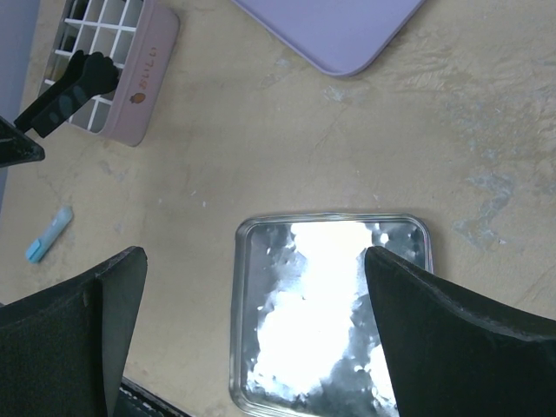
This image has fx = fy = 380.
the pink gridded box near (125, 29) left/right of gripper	Left.
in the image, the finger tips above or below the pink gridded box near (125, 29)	Below.
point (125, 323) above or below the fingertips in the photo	Below.
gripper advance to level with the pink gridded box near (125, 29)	379 millimetres.
